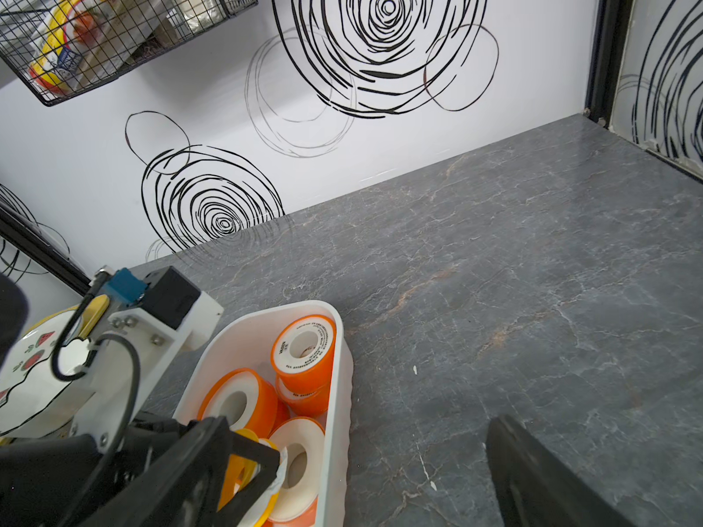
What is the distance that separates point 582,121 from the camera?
47.2 cm

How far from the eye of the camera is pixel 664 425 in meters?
0.20

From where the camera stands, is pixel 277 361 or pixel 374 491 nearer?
pixel 374 491

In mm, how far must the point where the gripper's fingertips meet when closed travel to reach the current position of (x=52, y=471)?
134

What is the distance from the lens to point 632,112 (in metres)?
0.46

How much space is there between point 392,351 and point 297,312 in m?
0.11

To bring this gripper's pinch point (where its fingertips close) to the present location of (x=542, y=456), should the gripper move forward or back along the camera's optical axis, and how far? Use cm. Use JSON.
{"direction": "back", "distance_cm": 2.3}

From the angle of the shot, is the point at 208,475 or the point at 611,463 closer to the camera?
the point at 208,475

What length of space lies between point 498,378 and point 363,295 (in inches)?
7.14

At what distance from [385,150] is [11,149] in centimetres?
76.6

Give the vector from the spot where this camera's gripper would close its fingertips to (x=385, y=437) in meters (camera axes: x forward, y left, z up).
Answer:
(0.162, -0.028, -0.091)

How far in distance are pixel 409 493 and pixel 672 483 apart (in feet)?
0.54

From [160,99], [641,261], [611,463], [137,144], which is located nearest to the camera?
[611,463]

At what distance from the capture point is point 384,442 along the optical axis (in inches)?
10.05

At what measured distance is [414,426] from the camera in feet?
0.84

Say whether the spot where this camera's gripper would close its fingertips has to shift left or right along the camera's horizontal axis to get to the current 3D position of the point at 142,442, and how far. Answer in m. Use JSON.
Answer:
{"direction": "left", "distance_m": 0.103}

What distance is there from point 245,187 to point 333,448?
0.55 metres

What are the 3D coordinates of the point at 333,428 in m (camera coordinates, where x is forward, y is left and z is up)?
(0.210, 0.013, -0.109)

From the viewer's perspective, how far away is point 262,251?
0.56 meters

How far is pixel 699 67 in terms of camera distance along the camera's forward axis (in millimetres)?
345

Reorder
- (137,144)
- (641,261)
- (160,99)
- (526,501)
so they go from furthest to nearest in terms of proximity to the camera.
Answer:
1. (137,144)
2. (160,99)
3. (641,261)
4. (526,501)

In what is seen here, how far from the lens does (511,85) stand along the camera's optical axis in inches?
19.75

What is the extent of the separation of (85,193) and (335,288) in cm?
64.0

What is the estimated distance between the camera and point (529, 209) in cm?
38.2

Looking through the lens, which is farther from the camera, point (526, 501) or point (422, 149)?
point (422, 149)

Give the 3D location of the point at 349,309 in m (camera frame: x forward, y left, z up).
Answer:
(0.378, 0.003, -0.055)

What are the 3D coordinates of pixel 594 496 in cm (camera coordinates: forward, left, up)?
(6.1, -5.1, -4.6)
